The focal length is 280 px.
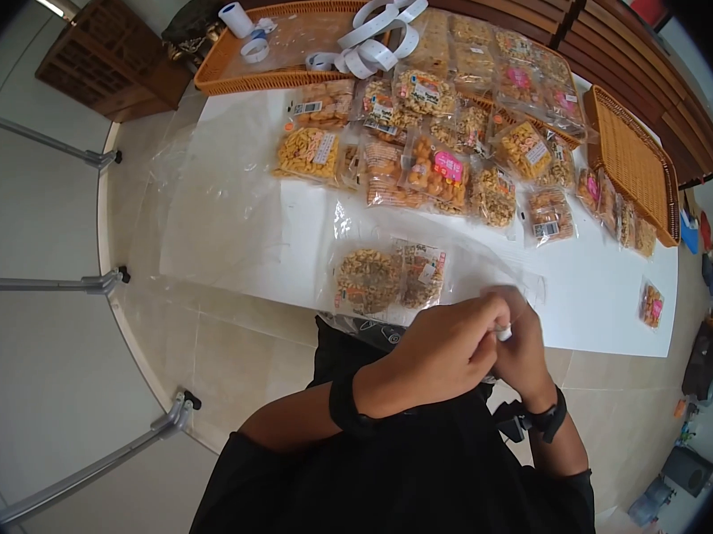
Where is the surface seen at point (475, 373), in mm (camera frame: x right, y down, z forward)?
(103, 89, 206)

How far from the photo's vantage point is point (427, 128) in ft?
1.005

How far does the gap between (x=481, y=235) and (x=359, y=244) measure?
170 mm

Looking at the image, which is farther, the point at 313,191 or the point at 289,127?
the point at 313,191

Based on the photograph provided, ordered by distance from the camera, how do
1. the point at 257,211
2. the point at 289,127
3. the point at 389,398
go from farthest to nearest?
the point at 257,211 > the point at 289,127 > the point at 389,398

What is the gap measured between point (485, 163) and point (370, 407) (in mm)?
336

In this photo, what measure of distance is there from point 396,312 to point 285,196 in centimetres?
22.1

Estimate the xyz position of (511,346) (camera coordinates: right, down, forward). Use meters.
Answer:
(0.167, 0.082, 0.250)

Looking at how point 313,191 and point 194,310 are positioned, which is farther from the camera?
point 194,310

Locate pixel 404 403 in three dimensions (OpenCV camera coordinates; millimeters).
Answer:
(42, 115, 210)

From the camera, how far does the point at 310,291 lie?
0.363 m

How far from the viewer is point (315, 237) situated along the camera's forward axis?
367 millimetres

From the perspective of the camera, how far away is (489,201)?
31.2 cm

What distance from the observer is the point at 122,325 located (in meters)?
1.182

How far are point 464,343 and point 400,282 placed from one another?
0.129 meters

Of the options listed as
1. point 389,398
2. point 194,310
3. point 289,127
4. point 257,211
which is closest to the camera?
point 389,398

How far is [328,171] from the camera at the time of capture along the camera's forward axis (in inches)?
12.79

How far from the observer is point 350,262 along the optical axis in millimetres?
337

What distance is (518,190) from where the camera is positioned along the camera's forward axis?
35.2 cm

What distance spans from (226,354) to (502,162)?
4.136 ft

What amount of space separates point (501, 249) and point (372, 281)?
0.629 feet

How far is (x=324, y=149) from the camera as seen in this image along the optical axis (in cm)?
32.1

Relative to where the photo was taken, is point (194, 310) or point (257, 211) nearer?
point (257, 211)
